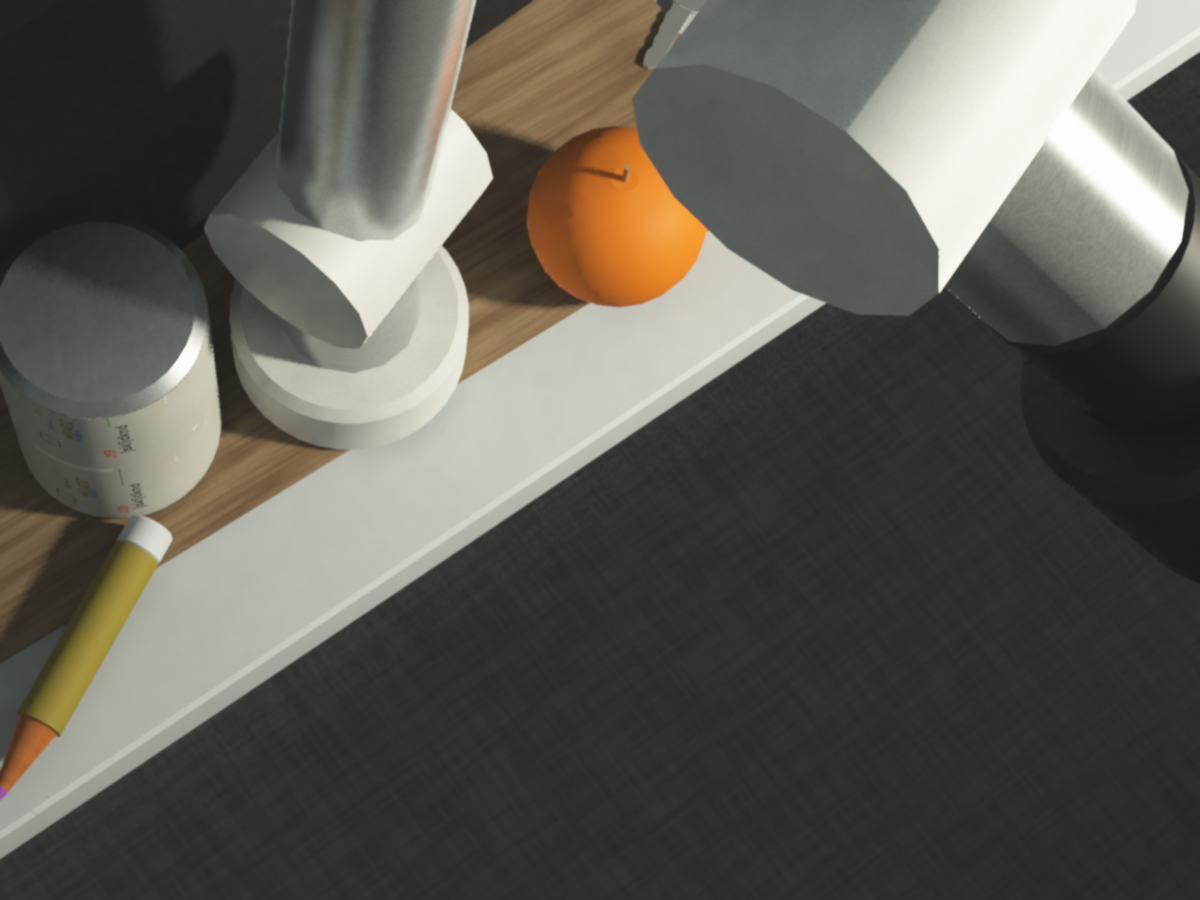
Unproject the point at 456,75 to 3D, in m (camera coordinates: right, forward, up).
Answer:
(-0.043, 0.810, 0.112)

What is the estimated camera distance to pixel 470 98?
42.27 inches

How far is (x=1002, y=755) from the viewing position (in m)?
1.811

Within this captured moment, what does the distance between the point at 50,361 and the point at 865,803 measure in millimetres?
994

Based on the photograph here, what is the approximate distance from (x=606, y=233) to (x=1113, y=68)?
0.248 m

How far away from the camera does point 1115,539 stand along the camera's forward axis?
1.873m

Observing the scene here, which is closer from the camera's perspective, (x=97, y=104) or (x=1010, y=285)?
(x=1010, y=285)

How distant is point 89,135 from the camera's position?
2.988 ft

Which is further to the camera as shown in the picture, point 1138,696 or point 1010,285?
point 1138,696

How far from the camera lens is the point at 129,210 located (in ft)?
3.214

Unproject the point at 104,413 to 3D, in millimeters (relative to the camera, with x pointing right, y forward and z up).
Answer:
(-164, 900, 12)

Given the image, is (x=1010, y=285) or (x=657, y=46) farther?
(x=657, y=46)

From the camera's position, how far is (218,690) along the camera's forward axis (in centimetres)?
98.4

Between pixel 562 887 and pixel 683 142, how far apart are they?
1.295 m

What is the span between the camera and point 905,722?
71.40 inches

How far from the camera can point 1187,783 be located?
1815mm

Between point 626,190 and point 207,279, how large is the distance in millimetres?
168
